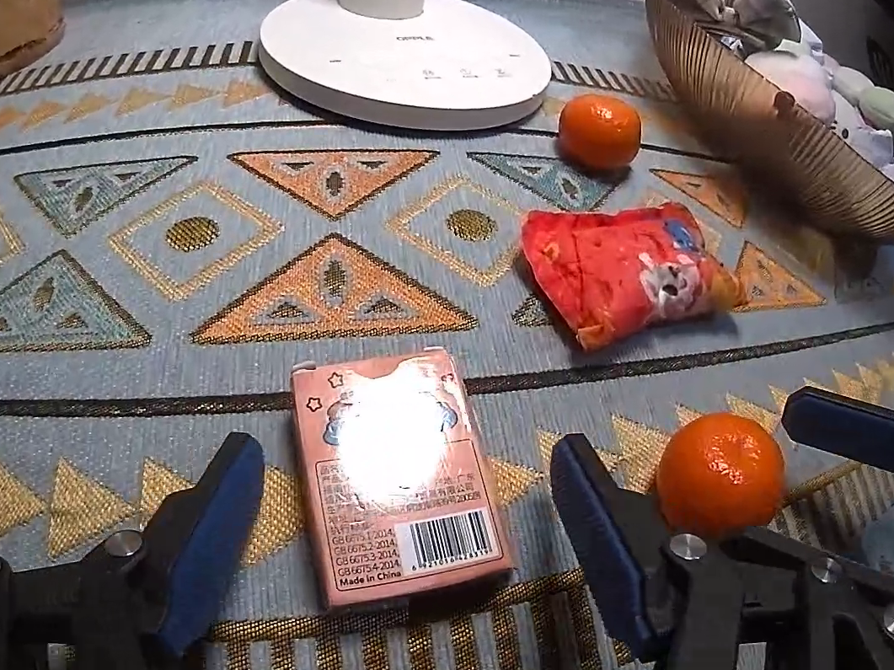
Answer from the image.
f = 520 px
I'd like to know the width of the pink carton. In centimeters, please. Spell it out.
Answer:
four centimetres
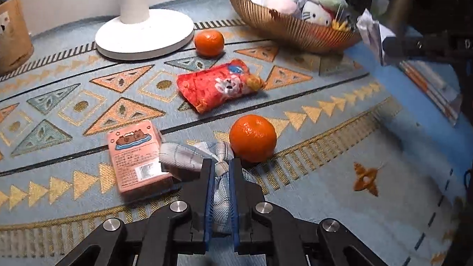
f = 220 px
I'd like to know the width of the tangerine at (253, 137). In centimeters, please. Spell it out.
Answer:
four centimetres
